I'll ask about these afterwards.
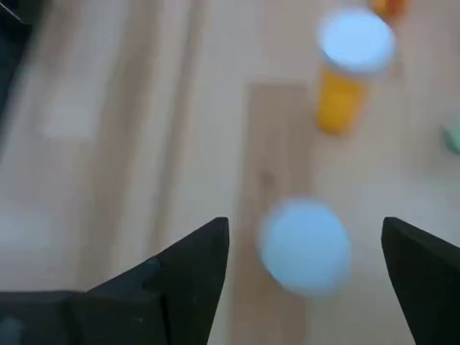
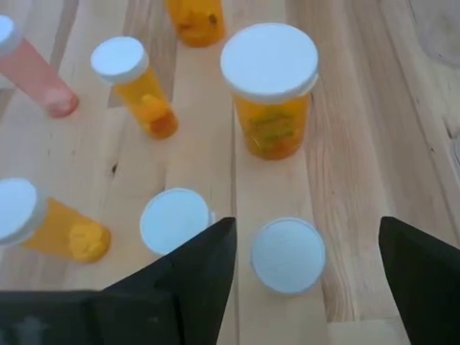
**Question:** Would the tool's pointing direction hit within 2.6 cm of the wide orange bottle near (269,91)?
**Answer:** Nope

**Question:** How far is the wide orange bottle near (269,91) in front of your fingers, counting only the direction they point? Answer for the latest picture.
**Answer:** 4 cm or so.

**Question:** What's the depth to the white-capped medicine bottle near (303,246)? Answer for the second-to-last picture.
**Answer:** Looks like 9 cm.

